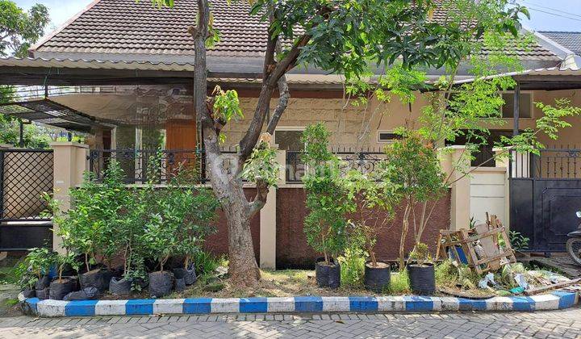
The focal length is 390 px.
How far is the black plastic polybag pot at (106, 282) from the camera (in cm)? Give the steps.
Edge pixels: (107, 268), (106, 291)
True size ≈ 31.4 cm
Size in the image = √((107 − 106)² + (291 − 268)²) = 23 px
Depth = focal length × true size ÷ size in the image = 390 × 31.4 ÷ 23 = 532.4 cm
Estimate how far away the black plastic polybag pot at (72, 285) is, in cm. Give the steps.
Edge pixels: (70, 275), (73, 291)
True size ≈ 21.9 cm
Size in the image = √((73 − 70)² + (291 − 275)²) = 16 px
Depth = focal length × true size ÷ size in the image = 390 × 21.9 ÷ 16 = 533.8 cm
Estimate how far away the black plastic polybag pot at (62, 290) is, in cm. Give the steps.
Edge pixels: (48, 288), (72, 288)
True size ≈ 31.0 cm
Size in the image = 72 − 48 = 24 px
Depth = focal length × true size ÷ size in the image = 390 × 31.0 ÷ 24 = 503.8 cm
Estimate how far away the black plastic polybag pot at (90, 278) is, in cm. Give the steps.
Edge pixels: (79, 279), (102, 279)
True size ≈ 31.0 cm
Size in the image = 102 − 79 = 23 px
Depth = focal length × true size ÷ size in the image = 390 × 31.0 ÷ 23 = 525.7 cm
